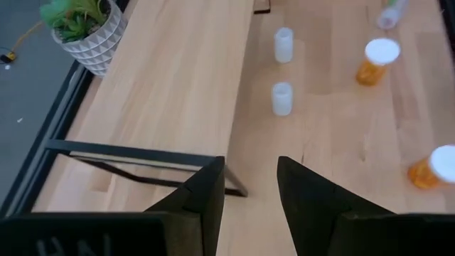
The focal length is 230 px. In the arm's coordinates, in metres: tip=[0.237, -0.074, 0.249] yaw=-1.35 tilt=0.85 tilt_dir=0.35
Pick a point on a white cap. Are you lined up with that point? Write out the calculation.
White cap: at (382, 50)
Where the gripper would land if it went straight down: (264, 225)
Offset right in the image ≈ 0.195 m
Offset up in the image ≈ 0.231 m
Image right, in the arm's axes = (cos(yaw), sin(yaw)) = (cos(-1.35), sin(-1.35)) = (0.219, -0.976)
Image up, in the arm's axes = (-sin(yaw), cos(yaw)) = (0.976, 0.219)
Move = offset right * image right + offset up * image up = 0.195 * (0.219, -0.976) + 0.231 * (0.976, 0.219) = (0.268, -0.140) m
Goal = tip + move = (0.237, -0.074) + (0.268, -0.140) = (0.505, -0.214) m
Distance to move = sqrt(0.268^2 + (-0.140)^2) = 0.302 m
Lined up (within 0.02 m)? 0.302 >= 0.02, so no
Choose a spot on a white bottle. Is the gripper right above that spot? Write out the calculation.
White bottle: at (285, 34)
Where the gripper would land if it went straight down: (264, 225)
Offset right in the image ≈ 0.061 m
Offset up in the image ≈ 0.297 m
Image right, in the arm's axes = (cos(yaw), sin(yaw)) = (cos(-1.35), sin(-1.35)) = (0.219, -0.976)
Image up, in the arm's axes = (-sin(yaw), cos(yaw)) = (0.976, 0.219)
Move = offset right * image right + offset up * image up = 0.061 * (0.219, -0.976) + 0.297 * (0.976, 0.219) = (0.303, 0.006) m
Goal = tip + move = (0.237, -0.074) + (0.303, 0.006) = (0.540, -0.068) m
Distance to move = sqrt(0.303^2 + 0.006^2) = 0.303 m
Lined up (within 0.02 m)? 0.303 >= 0.02, so no
